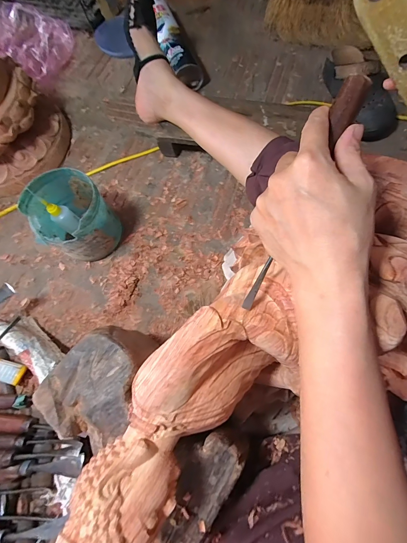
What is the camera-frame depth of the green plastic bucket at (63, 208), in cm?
46.2
